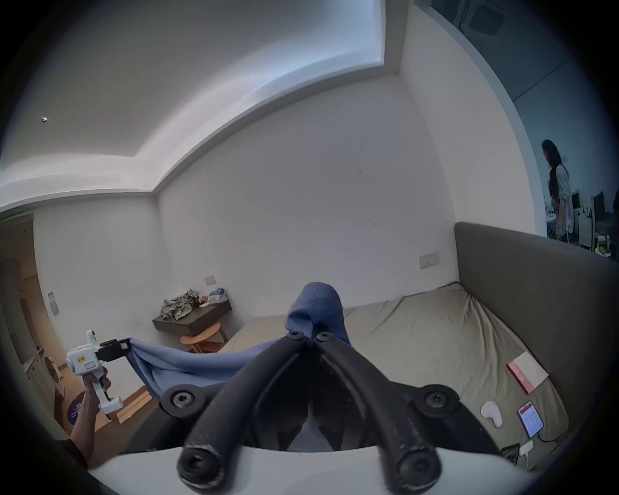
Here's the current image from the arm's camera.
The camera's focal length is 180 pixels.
### What's the distance from my viewpoint to point 318,184? Report lengths in metres.
1.40 meters

### Not the pixel distance, the real one: how far is point 299,168 from point 332,177? Report lengths in metres.
0.29 meters

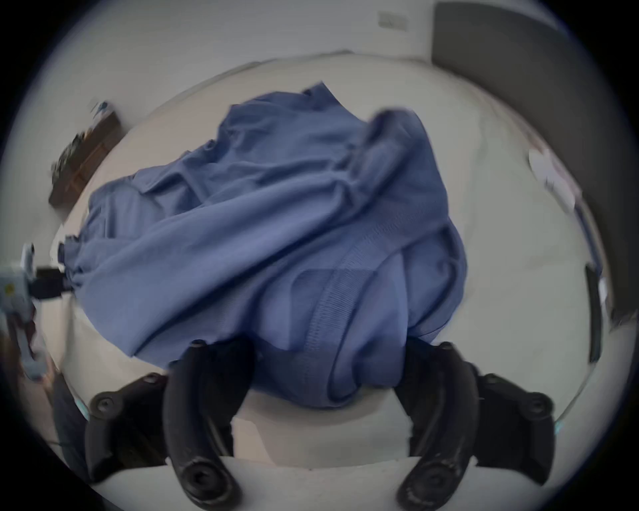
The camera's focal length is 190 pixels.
### What's the distance from my viewpoint to point 486,262? Report lengths in metres.
0.12 meters

### Not the pixel distance, the real one: how far is point 367,93 from point 486,262? Report lengths in metres.
0.30 meters

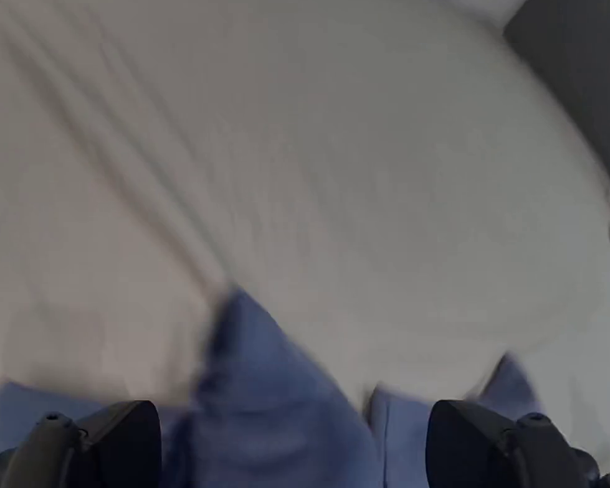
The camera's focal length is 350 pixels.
### What's the distance from my viewpoint to point 160,129? Report lengths in metres.
0.24 meters

### Not the pixel distance, the real one: how far is point 415,110 from point 160,129? Report lengths in metres.
0.33 meters

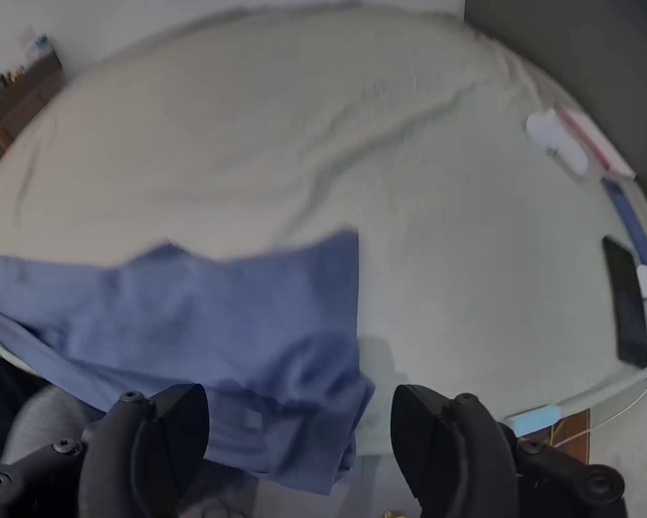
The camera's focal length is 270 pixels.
### What's the distance from my viewpoint to point 200,151? Report lengths in metres.
0.28 meters

### Not the pixel distance, the real one: how far is point 146,117 from point 294,129? Report lengths in metres.
0.29 meters

